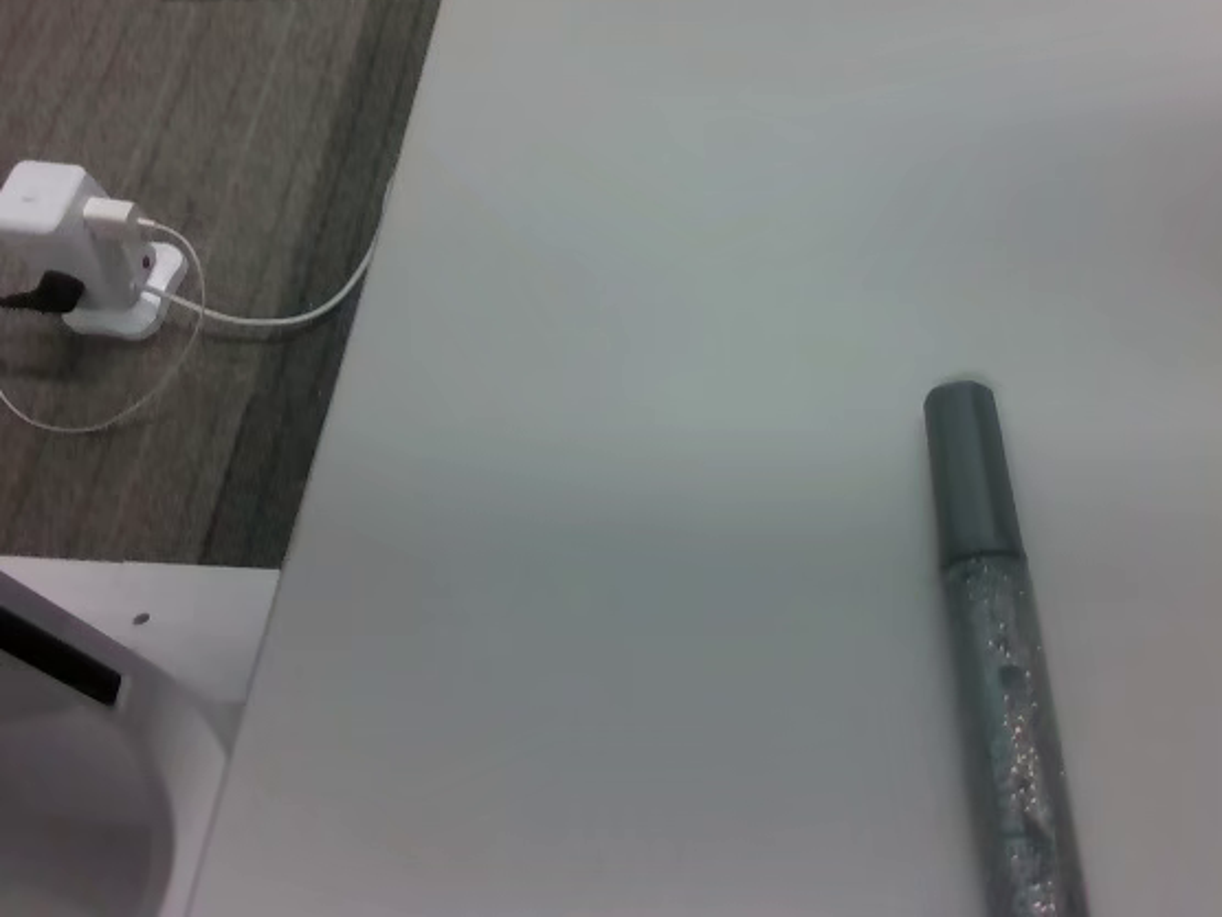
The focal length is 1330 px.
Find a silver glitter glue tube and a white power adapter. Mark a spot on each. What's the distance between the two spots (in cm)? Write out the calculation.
Silver glitter glue tube: at (1003, 698), depth ≈ 20.1 cm
White power adapter: at (69, 247), depth ≈ 111.9 cm
Difference in the image plane ≈ 60.6 cm
Depth difference = 111.9 - 20.1 = 91.8 cm
Total distance = √(difference in the image plane² + depth difference²) = √(60.6² + 91.8²) = 110.0 cm
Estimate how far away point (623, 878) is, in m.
0.206
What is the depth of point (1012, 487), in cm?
22.3
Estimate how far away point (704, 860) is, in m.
0.206
